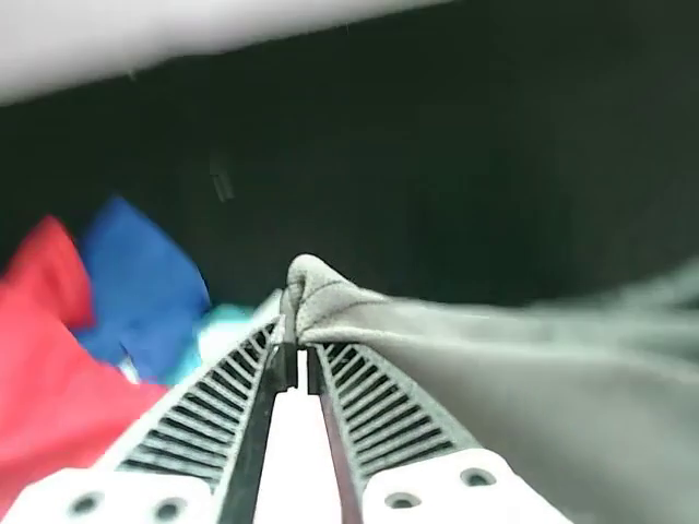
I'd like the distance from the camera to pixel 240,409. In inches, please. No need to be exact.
About 4 in

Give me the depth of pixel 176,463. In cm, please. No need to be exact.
About 8 cm

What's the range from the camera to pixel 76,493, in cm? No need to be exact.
About 7 cm

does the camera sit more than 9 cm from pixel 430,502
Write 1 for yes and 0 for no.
0

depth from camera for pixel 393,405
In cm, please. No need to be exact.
About 10 cm

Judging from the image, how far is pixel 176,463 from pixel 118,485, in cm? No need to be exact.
About 1 cm

